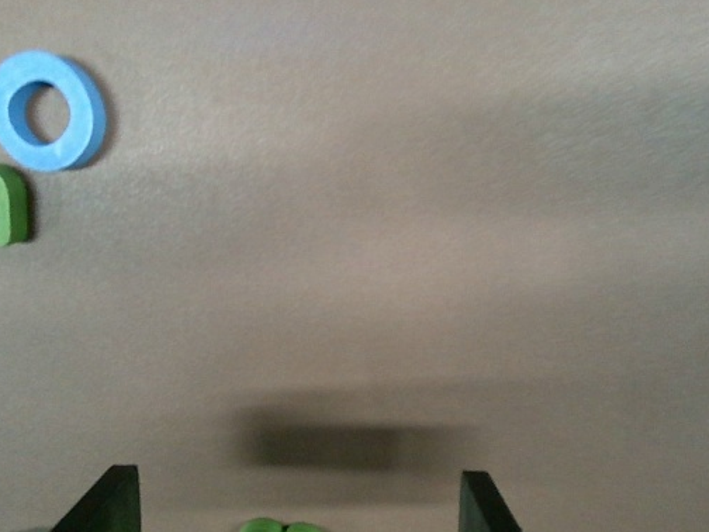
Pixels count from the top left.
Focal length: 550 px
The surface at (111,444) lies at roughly 18.4 cm from the camera.
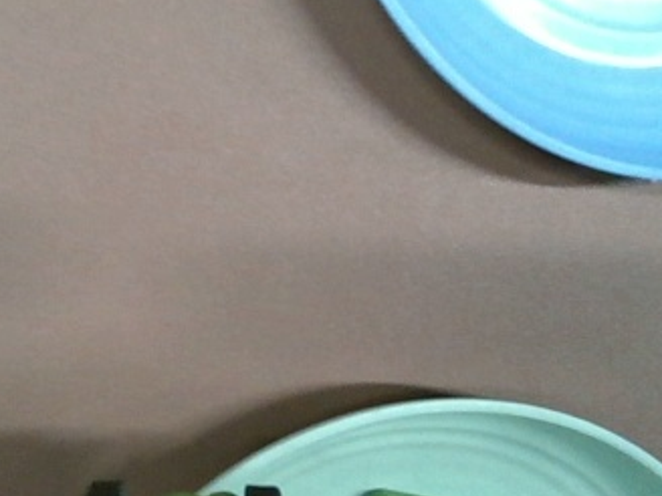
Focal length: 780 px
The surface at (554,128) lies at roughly 20.2 cm from the camera.
